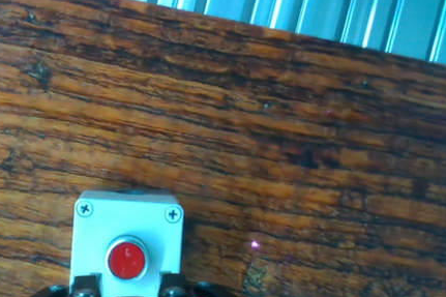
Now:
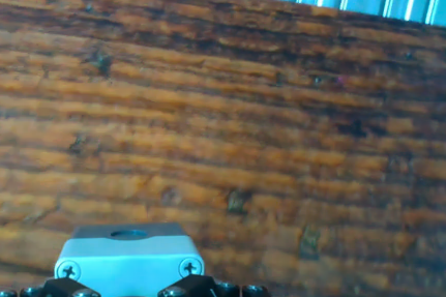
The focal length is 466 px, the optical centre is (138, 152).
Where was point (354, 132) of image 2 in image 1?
[305, 163]
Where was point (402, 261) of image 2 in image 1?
out of view
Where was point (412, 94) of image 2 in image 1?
[368, 126]
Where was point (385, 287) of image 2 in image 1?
out of view
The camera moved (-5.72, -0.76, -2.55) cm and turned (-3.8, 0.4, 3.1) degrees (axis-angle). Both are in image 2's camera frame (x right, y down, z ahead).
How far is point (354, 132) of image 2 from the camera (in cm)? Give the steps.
Match in image 1: (305, 163)
Lens distortion: small
With the camera's turn undone = (305, 163) rotated by (3.8, -0.4, -3.1) degrees = (301, 123)
Shift in x = 301 - 354 = -53 px
Pixels from centre = 301 - 138 = 163 px
Depth = (focal length * move right - pixels from centre * move ahead) / shift = (466 * (-5.72) - 163 * (-2.55)) / (-53) = (-2665.52 - (-415.65)) / (-53) = -2249.87 / (-53) = 42.5 cm
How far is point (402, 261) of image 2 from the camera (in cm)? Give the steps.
Match in image 1: out of view, so can't triangulate
Depth by eye ~ 44.9 cm
